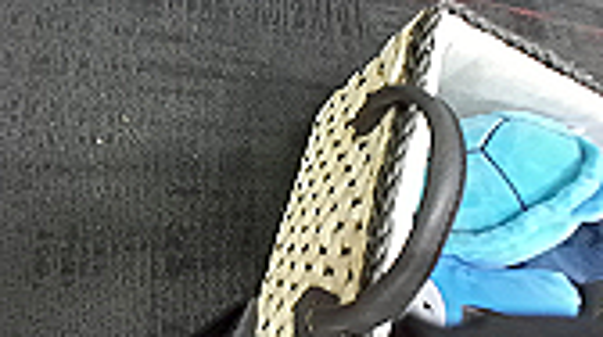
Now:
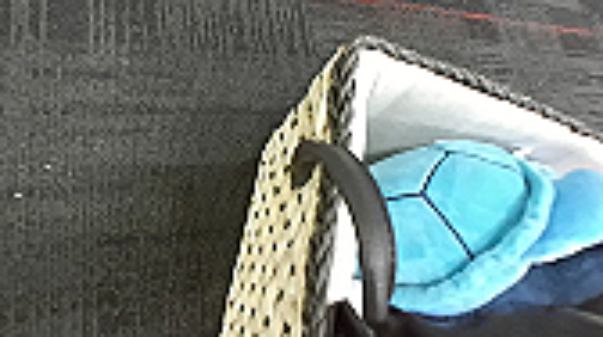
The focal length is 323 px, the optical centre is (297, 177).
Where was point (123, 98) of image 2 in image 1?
[192, 61]
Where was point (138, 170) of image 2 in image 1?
[203, 129]
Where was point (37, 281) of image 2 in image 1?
[113, 219]
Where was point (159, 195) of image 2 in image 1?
[221, 154]
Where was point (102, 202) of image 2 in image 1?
[171, 155]
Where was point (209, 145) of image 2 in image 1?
[267, 112]
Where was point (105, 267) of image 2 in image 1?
[172, 214]
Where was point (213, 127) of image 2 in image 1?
[271, 96]
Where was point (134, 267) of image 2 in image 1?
[197, 217]
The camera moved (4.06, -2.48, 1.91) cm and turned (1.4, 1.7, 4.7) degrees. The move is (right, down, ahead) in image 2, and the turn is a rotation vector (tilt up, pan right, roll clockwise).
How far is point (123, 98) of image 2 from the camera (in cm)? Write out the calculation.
Same point in image 1: (192, 61)
Lens distortion: small
Without the rotation = (192, 61) rotated by (-1.4, -1.7, -4.7) degrees = (173, 78)
Disparity in x = 173 - 123 = 50 px
Pixels from centre = 173 - 297 = -124 px
Depth = (focal length * move right - pixels from centre * move ahead) / disparity = (323 * 4.06 - (-124) * 1.91) / 50 = (1311.38 - (-236.84)) / 50 = 1548.22 / 50 = 31.0 cm
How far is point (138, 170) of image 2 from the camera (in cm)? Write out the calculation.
Same point in image 1: (203, 129)
Lens distortion: small
Without the rotation = (203, 129) rotated by (-1.4, -1.7, -4.7) degrees = (189, 145)
Disparity in x = 189 - 138 = 51 px
Pixels from centre = 189 - 297 = -108 px
Depth = (focal length * move right - pixels from centre * move ahead) / disparity = (323 * 4.06 - (-108) * 1.91) / 51 = (1311.38 - (-206.28)) / 51 = 1517.66 / 51 = 29.8 cm
